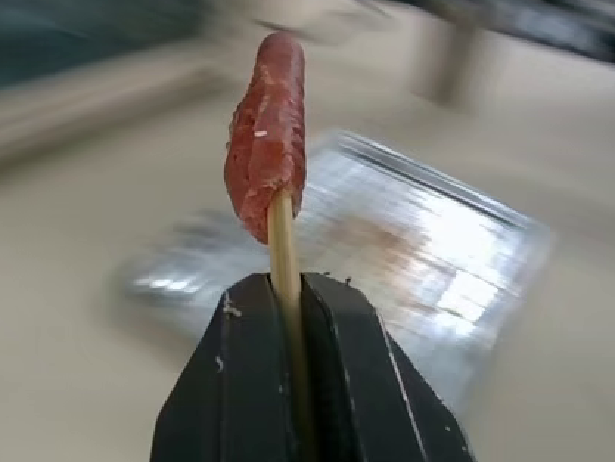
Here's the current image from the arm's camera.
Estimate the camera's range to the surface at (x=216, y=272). ~10.0 inches
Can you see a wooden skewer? yep
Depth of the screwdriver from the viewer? I don't see a screwdriver.
